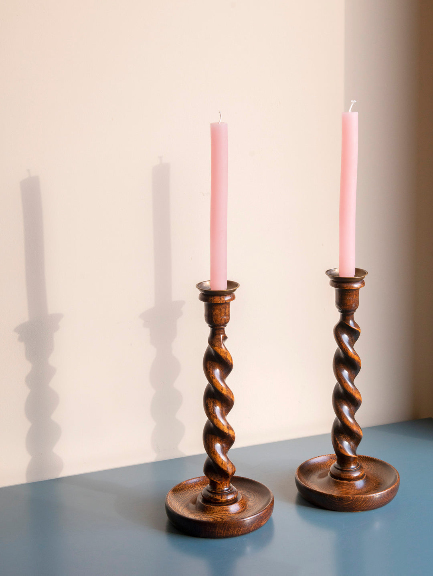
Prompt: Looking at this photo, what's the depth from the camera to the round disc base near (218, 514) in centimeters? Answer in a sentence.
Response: The distance between the camera and the round disc base near (218, 514) comes out to 97.0 cm.

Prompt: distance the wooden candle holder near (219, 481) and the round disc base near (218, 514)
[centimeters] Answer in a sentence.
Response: The distance from the wooden candle holder near (219, 481) to the round disc base near (218, 514) is 3.7 cm.

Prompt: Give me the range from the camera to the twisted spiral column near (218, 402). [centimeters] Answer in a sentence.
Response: The twisted spiral column near (218, 402) has a depth from the camera of 97.5 cm.

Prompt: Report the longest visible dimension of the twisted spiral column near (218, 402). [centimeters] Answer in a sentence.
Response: The length of the twisted spiral column near (218, 402) is about 24.5 cm.

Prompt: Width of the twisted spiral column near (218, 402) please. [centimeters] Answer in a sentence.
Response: To grasp the twisted spiral column near (218, 402), the gripper must open about 3.5 cm.

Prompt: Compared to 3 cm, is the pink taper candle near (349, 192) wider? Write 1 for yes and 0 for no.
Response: 0

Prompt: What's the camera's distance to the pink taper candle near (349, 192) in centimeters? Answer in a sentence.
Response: From the look of it, the pink taper candle near (349, 192) is 102.2 cm from the camera.

